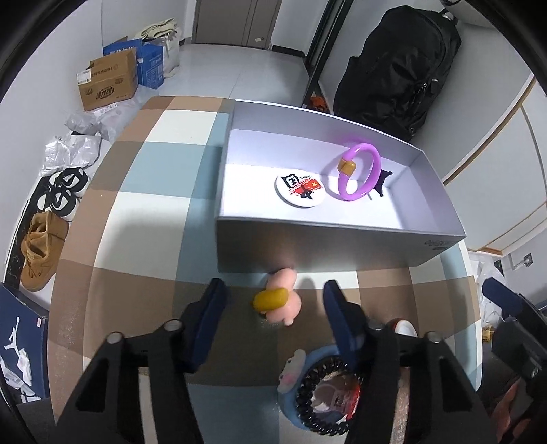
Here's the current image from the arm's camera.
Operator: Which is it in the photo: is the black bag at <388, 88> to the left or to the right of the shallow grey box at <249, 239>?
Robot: right
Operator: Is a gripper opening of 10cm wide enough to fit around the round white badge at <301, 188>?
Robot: yes
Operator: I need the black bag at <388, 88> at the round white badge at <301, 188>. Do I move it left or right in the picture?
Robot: left
